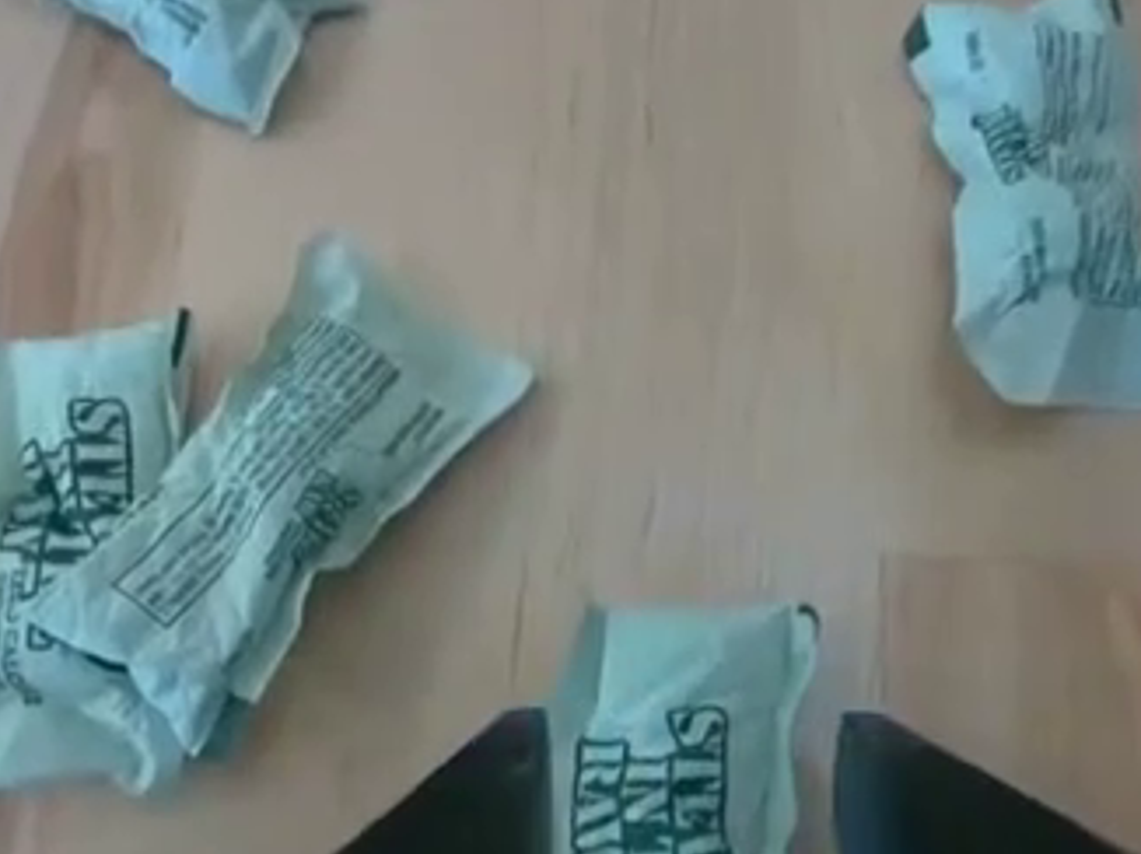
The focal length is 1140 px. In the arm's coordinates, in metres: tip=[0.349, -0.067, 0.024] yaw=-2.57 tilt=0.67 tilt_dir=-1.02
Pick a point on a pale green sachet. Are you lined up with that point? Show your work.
Pale green sachet: at (12, 715)
Where the gripper would land, going straight down: (690, 776)
Error right in the picture ≈ -0.071 m
Error up in the picture ≈ 0.006 m
Picture right, in the arm's axes = (cos(yaw), sin(yaw)) = (cos(-2.57), sin(-2.57)) = (-0.841, -0.541)
Picture up, in the arm's axes = (-sin(yaw), cos(yaw)) = (0.541, -0.841)
Move = error right × picture right + error up × picture up = -0.071 × (-0.841, -0.541) + 0.006 × (0.541, -0.841) = (0.063, 0.033) m
Goal = tip + move = (0.349, -0.067) + (0.063, 0.033) = (0.412, -0.034) m
Distance to move = √(0.063² + 0.033²) = 0.071 m
Lined up (within 0.02 m)? 0.071 ≥ 0.02, so no
